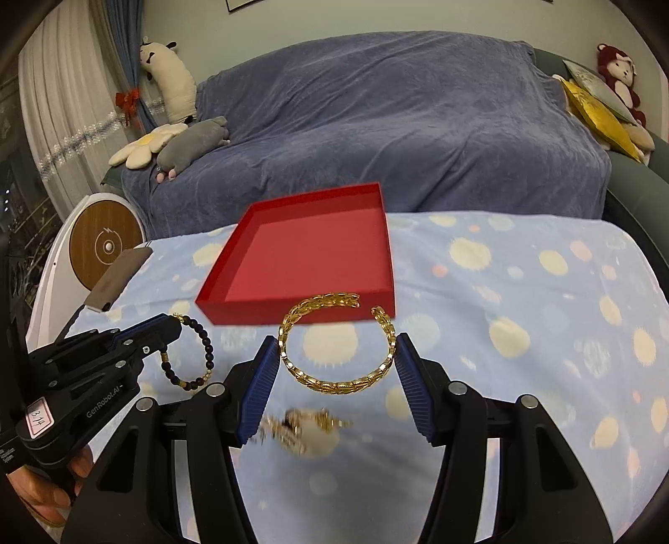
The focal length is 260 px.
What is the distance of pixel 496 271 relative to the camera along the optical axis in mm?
289

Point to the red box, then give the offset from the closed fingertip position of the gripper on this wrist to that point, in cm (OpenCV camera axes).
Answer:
(301,260), offset (-5.0, -5.4, 24.9)

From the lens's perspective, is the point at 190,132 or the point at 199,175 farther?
the point at 190,132

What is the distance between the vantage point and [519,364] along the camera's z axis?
0.194 m

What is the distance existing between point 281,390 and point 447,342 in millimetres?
176

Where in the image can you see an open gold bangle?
(335, 347)

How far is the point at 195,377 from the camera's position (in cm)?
25.5

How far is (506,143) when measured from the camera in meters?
0.631

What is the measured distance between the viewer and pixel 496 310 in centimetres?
23.9

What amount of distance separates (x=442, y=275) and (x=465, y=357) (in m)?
0.107

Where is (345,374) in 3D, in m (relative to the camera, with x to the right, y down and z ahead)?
(0.011, 0.101, 0.238)

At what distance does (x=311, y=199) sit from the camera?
44.2 centimetres

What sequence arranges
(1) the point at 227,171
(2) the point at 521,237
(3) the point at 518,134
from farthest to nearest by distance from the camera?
1. (1) the point at 227,171
2. (3) the point at 518,134
3. (2) the point at 521,237

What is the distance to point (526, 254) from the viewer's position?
295mm

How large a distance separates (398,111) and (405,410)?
1.090 meters

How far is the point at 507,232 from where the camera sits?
335 millimetres

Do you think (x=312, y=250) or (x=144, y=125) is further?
(x=144, y=125)

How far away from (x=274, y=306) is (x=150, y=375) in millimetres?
215

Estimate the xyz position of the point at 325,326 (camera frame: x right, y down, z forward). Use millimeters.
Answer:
(-10, 62, 286)
